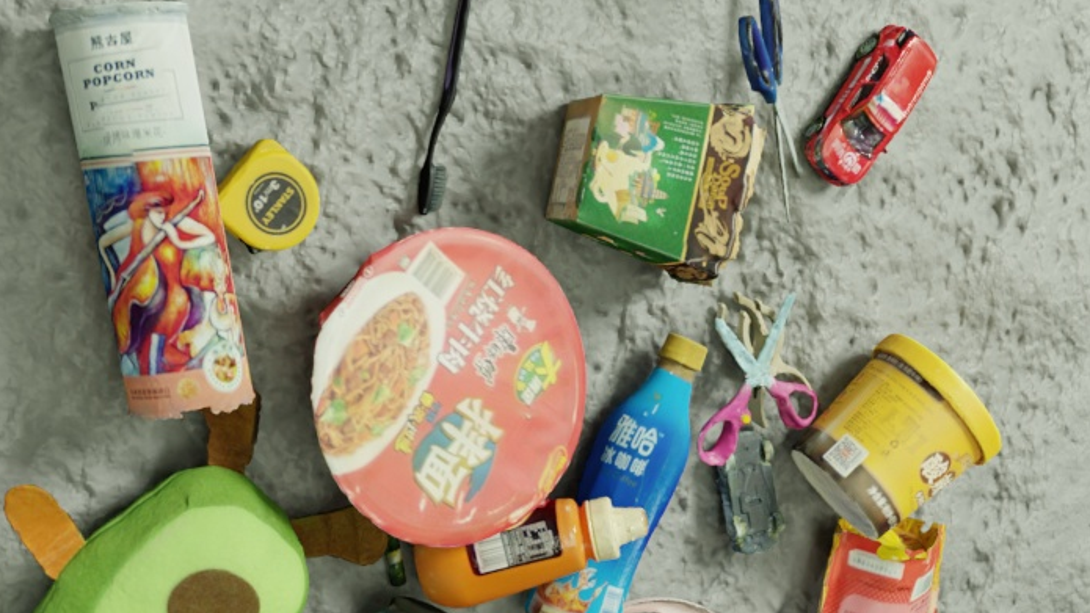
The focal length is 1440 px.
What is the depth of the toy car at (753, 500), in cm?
105.1
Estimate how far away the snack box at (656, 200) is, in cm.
91.3
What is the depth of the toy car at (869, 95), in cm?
101.4
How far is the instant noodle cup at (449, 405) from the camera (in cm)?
88.3
